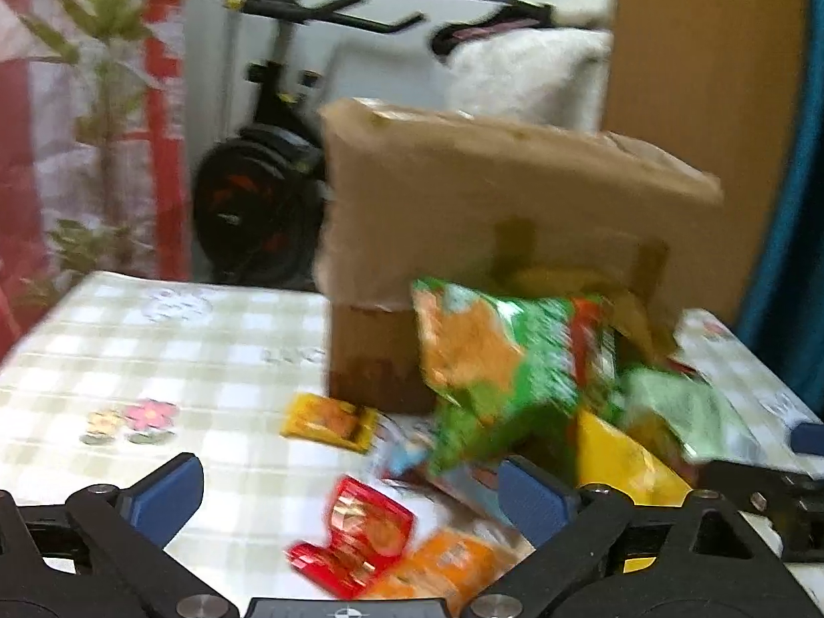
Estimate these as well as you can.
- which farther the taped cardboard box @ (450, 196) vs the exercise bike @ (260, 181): the exercise bike
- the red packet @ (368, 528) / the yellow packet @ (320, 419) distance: 10.6 centimetres
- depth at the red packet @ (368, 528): 27.6 centimetres
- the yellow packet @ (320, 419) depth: 36.3 centimetres
